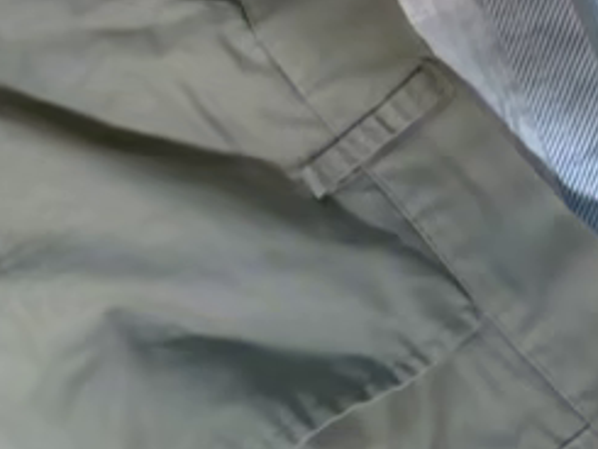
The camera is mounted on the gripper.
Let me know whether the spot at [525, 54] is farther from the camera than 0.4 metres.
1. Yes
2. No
2. No

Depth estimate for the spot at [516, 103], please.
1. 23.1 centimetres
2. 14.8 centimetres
1. 23.1 centimetres

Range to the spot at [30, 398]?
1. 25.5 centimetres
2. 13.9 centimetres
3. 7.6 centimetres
1. 25.5 centimetres

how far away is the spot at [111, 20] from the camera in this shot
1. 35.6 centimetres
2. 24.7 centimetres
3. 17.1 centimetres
2. 24.7 centimetres

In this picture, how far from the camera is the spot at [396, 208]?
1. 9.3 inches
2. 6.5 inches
1. 9.3 inches

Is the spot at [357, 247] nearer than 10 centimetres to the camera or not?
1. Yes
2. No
2. No

